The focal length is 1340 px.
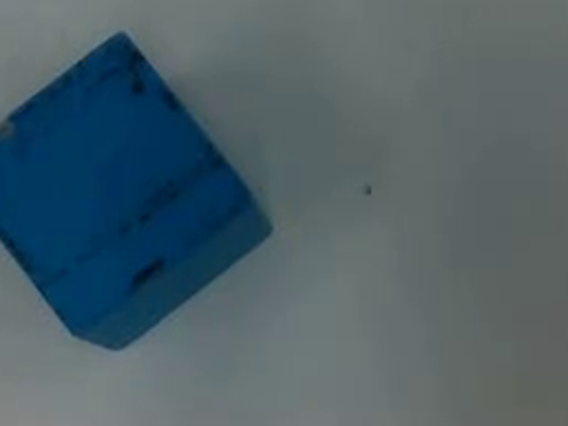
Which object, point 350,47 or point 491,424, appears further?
point 350,47

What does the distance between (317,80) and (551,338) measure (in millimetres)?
86

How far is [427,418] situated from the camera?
12.69 inches

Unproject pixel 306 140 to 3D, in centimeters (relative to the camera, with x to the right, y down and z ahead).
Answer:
(0.6, -1.8, 33.8)

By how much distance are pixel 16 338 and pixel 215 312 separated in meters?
0.050

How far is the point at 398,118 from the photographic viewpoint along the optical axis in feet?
1.106

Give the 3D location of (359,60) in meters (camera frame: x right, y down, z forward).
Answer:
(0.019, -0.039, 0.341)

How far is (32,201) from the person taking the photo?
0.948 ft

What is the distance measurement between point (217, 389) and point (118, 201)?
0.208 feet

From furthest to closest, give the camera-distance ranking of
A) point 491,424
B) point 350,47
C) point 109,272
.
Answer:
point 350,47, point 491,424, point 109,272

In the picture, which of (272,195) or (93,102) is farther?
(272,195)

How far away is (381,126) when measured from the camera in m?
0.337

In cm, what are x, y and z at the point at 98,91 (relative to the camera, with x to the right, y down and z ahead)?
(-4.0, -2.6, 29.2)

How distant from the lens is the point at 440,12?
1.120 ft

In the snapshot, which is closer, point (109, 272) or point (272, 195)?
point (109, 272)

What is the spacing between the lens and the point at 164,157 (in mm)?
289

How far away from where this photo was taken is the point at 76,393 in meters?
0.330

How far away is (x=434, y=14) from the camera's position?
1.120 ft

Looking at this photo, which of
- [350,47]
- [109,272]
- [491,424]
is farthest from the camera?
[350,47]

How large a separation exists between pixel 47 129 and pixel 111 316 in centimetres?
4.3

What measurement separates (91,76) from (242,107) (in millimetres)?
57

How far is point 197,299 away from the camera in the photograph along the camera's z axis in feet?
1.089

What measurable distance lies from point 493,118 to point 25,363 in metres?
0.131
